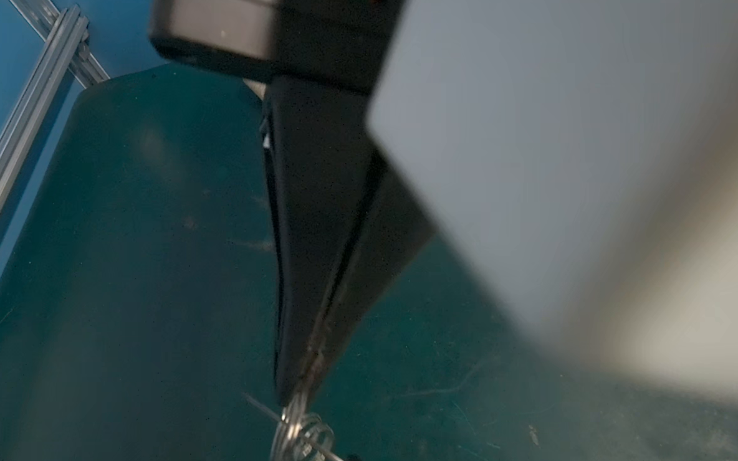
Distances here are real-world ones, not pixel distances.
the point at [33, 318]–the point at [557, 390] distance: 511 millimetres
the point at [65, 444] depth from viewpoint: 335 millimetres
est. distance the point at [110, 174] to the point at [282, 263]: 534 millimetres
straight-line distance the point at [674, 408] to the point at [65, 444]: 471 millimetres
farther item, the point at [33, 318] vs the point at [647, 431]: the point at [33, 318]
